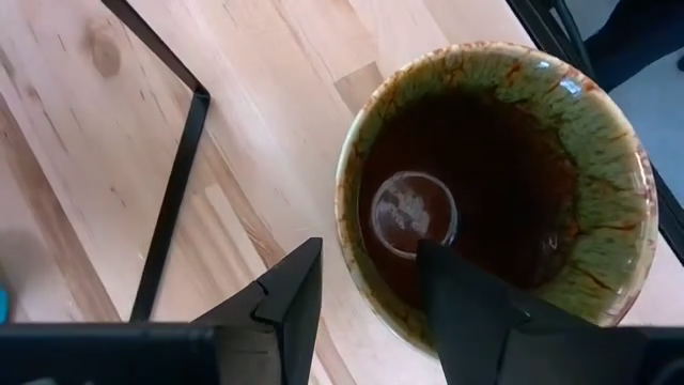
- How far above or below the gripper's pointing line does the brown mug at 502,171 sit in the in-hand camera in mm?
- Up: 13mm.
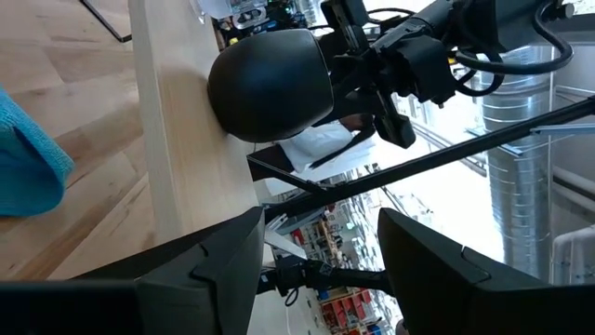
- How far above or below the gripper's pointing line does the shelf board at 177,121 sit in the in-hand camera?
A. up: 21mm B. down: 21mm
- A. up: 21mm
